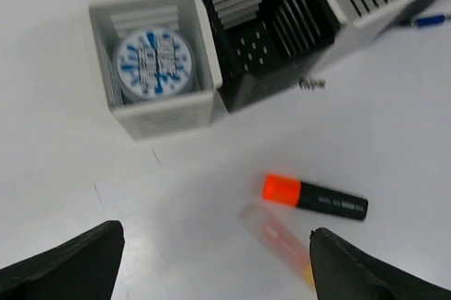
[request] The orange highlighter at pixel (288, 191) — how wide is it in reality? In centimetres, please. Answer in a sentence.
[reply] In reality, the orange highlighter at pixel (288, 191) is 2.5 cm wide.
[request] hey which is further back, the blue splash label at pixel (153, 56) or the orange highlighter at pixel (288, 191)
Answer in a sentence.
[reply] Seen from the camera, of the blue splash label at pixel (153, 56) and the orange highlighter at pixel (288, 191) the further one is the orange highlighter.
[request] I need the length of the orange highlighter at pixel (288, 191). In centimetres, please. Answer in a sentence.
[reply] The actual length of the orange highlighter at pixel (288, 191) is close to 10.6 cm.
